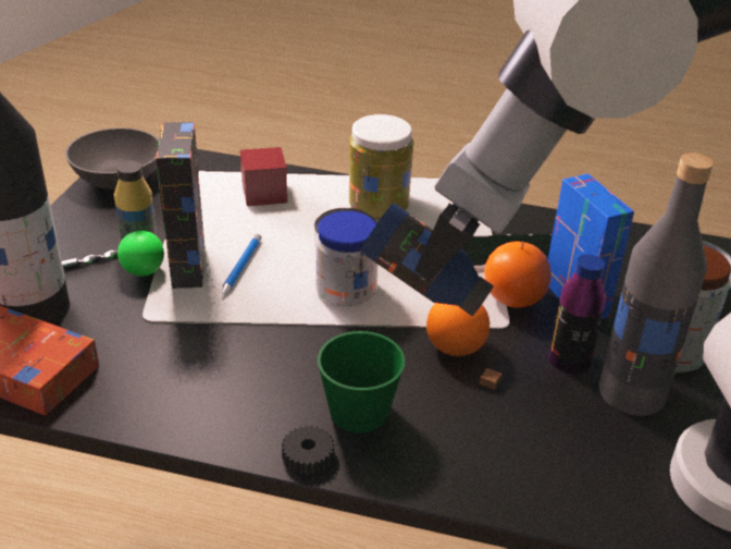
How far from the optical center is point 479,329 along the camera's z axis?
1.04 metres

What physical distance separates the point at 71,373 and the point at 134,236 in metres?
0.21

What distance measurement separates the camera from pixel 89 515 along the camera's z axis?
202.7 centimetres

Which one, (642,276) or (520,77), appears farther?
(642,276)

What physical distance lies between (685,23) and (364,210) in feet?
2.46

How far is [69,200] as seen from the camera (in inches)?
52.02

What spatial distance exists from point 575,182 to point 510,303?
0.547 ft

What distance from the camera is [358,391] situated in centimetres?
92.2

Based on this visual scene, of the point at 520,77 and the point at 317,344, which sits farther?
the point at 317,344

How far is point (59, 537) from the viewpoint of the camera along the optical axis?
6.493 feet

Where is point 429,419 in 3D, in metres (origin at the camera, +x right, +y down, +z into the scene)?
(0.069, 0.157, 0.994)

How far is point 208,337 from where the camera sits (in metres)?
1.09

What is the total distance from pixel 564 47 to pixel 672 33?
71mm

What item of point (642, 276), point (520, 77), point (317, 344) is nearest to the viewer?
point (520, 77)

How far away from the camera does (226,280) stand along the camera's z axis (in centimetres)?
115.9

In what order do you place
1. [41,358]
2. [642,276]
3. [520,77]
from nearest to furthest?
1. [520,77]
2. [642,276]
3. [41,358]

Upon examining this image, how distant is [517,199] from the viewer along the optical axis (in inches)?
26.10

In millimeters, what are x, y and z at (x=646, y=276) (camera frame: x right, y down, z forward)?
(282, 2, 909)

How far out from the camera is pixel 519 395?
1.03 meters

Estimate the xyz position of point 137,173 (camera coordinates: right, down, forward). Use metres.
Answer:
(-0.282, -0.124, 1.149)

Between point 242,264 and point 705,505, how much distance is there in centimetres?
62.6

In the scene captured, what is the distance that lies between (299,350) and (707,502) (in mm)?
474
